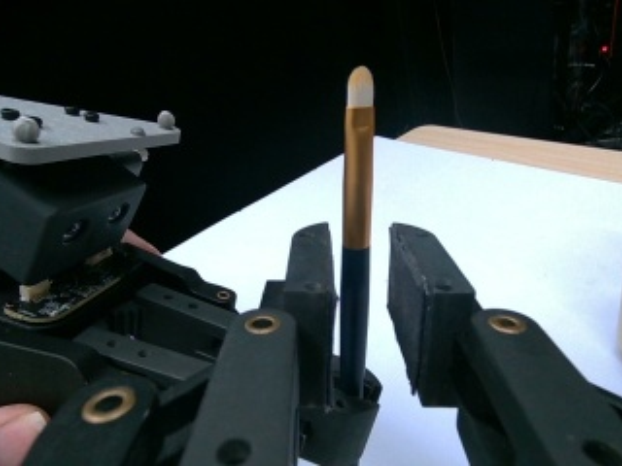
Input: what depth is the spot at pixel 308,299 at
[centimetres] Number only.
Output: 7.7
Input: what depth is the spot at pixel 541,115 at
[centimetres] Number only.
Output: 143.8
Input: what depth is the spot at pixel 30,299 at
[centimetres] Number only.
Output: 13.1
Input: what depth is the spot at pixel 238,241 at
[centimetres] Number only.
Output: 47.8
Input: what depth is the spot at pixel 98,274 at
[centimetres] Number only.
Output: 15.2
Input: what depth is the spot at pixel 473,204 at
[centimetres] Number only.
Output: 41.9
